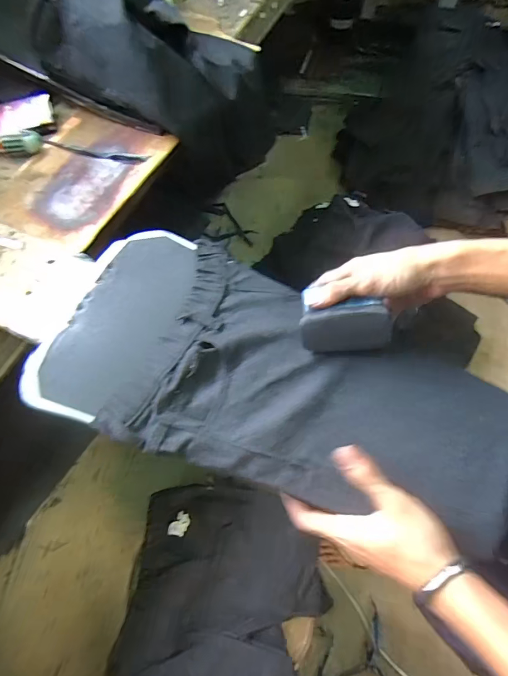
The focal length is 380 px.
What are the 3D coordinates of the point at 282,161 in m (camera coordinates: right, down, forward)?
(0.121, -0.759, 1.619)

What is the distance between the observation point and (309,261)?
0.97 meters

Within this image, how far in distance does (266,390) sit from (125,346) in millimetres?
165

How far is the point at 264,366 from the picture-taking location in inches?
16.66

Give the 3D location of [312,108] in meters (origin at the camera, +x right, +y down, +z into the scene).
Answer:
(0.270, -1.074, 1.757)

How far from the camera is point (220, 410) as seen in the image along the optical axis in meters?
0.41

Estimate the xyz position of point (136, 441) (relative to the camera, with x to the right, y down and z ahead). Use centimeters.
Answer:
(-12.0, 10.5, 39.5)

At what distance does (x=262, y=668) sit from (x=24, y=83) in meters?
1.04

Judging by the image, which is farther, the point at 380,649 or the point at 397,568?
the point at 380,649

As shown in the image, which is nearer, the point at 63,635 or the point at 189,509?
the point at 189,509

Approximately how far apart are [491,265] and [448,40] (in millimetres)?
1464

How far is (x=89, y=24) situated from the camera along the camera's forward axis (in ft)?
1.76

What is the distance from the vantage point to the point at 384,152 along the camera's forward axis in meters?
1.47

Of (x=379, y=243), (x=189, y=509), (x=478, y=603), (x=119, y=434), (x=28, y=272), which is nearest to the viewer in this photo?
(x=478, y=603)

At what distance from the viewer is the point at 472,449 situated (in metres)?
0.39

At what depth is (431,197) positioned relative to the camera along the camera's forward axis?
55.82 inches

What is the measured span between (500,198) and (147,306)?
1475 mm

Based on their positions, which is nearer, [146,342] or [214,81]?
[146,342]

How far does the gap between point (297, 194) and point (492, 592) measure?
1488mm

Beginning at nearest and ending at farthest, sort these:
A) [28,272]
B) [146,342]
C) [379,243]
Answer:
[146,342] → [28,272] → [379,243]

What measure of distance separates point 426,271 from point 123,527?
1.08 metres

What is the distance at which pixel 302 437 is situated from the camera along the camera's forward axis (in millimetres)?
395

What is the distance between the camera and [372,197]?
5.096 ft
